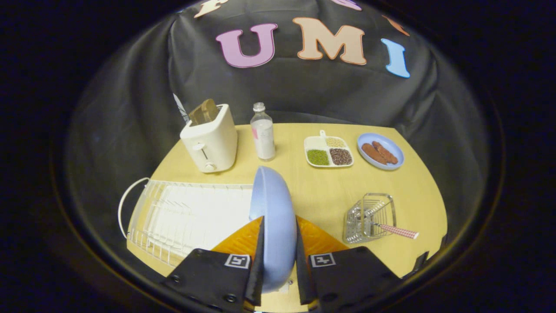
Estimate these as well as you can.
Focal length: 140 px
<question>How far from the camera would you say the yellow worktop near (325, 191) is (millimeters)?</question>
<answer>I'd say 351 millimeters.</answer>
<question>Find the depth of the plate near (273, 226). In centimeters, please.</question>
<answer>9 centimeters or so.</answer>
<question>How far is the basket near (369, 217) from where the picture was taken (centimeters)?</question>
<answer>Estimated at 27 centimeters.</answer>
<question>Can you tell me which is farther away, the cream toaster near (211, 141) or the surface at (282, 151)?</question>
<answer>The surface at (282, 151) is deeper.</answer>
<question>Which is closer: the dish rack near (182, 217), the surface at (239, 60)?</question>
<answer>The dish rack near (182, 217) is in front.</answer>
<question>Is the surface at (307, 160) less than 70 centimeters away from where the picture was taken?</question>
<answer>Yes</answer>
